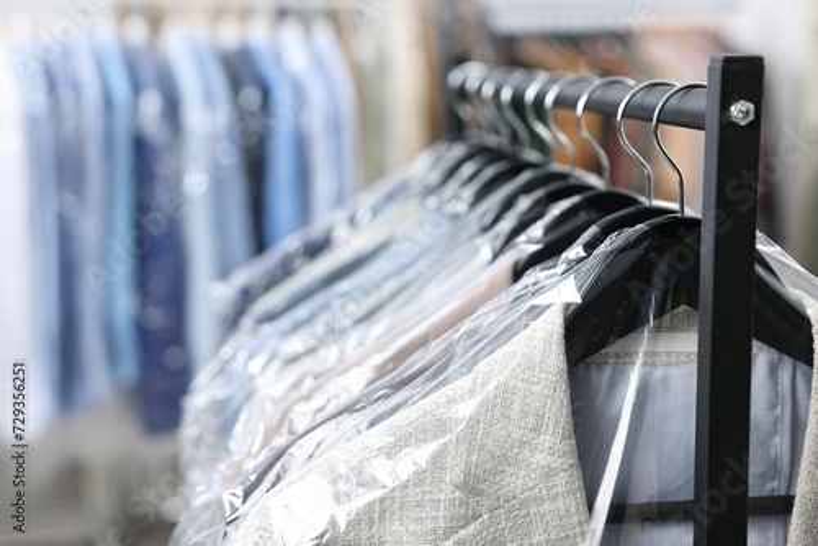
Q: Check the length of the light blue shirt at <120, 210>.
A: 0.68m
Q: Depth of the blue garment on rack at <159, 246> from the viewer?
A: 3.15m
Q: distance from camera to the black plastic hanger at <666, 286>?
A: 1.44m
Q: How long is the blue garment on rack at <159, 246> please?
A: 0.73m
